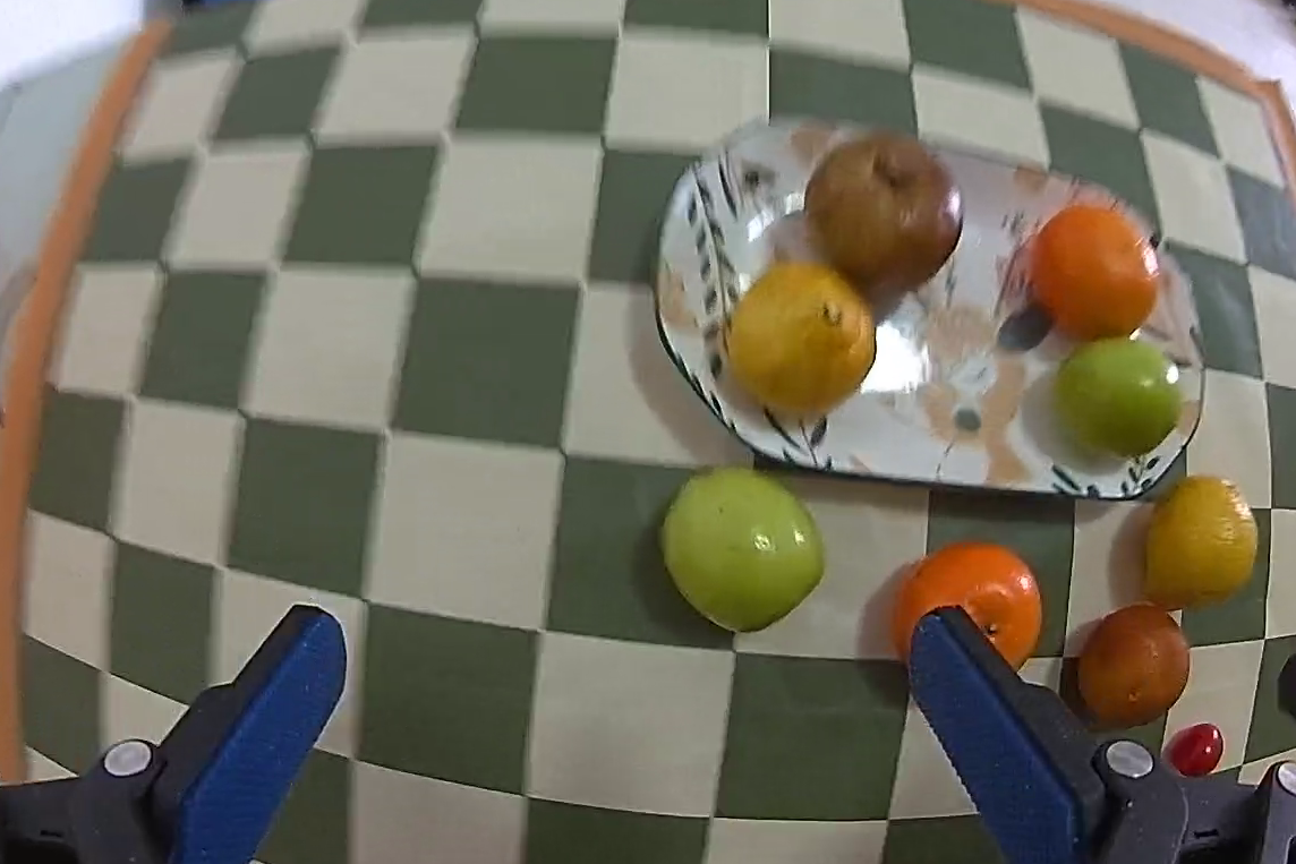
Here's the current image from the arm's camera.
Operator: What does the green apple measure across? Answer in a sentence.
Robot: It's about 6.0 centimetres across.
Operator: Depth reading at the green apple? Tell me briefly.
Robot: Estimated at 23.5 centimetres.
